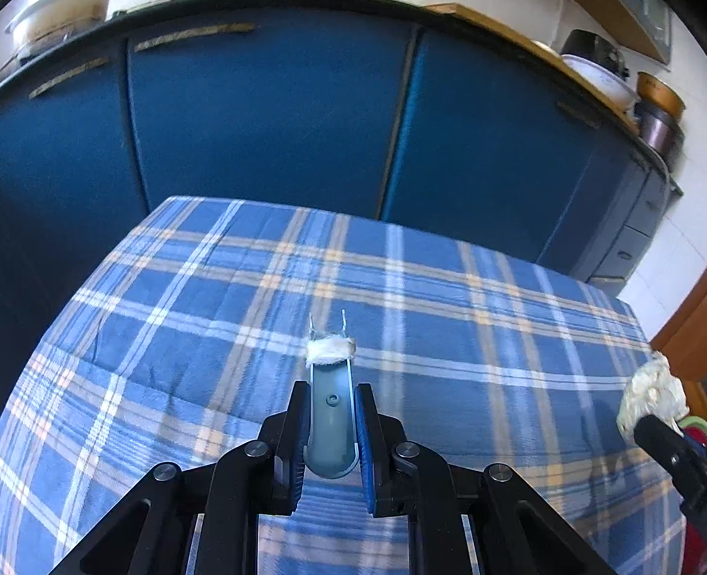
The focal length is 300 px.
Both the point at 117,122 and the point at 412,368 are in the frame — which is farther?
the point at 117,122

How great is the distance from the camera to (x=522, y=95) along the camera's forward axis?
14.57 inches

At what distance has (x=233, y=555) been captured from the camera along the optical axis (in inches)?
1.44

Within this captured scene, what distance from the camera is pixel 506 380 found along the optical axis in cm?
16.7

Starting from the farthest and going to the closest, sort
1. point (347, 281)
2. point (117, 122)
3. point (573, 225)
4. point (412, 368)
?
point (573, 225)
point (117, 122)
point (347, 281)
point (412, 368)

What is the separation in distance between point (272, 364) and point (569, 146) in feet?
2.181

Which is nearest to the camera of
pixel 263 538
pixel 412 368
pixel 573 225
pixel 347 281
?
pixel 263 538

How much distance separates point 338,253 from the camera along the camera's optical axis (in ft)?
0.763

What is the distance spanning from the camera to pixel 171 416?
0.122 meters

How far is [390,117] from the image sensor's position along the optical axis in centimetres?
38.4

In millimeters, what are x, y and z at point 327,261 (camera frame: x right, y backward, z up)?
(-19, -223, 19)

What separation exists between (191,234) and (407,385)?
0.690ft

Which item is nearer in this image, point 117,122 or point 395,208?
point 117,122

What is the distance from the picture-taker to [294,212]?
0.270 meters

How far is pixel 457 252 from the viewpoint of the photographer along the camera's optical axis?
0.259 meters

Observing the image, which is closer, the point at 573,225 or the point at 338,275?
the point at 338,275

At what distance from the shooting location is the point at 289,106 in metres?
0.342

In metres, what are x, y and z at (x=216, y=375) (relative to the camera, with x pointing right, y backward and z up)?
(-0.073, -0.145, -0.046)

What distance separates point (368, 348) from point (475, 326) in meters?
0.081

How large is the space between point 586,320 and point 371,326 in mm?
216

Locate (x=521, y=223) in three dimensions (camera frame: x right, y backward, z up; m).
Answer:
(0.370, -0.583, 0.146)

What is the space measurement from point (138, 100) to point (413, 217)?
1.566 feet

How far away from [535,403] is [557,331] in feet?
0.268
